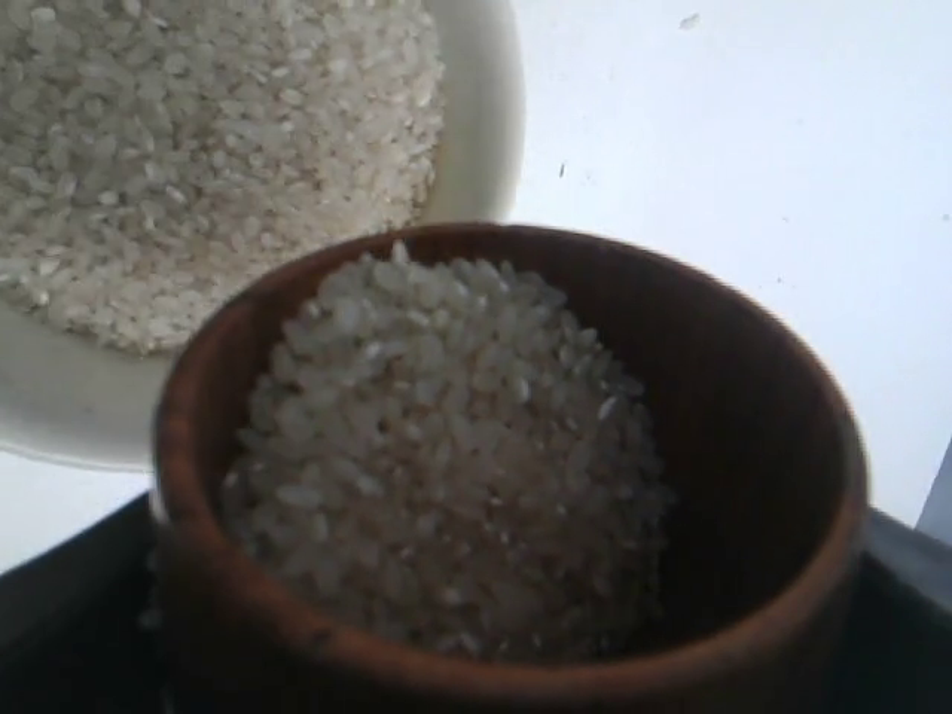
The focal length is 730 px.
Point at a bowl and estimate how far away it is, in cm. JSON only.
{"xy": [754, 430], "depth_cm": 9.9}
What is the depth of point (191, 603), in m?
0.07
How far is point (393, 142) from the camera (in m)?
0.16
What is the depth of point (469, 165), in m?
0.16
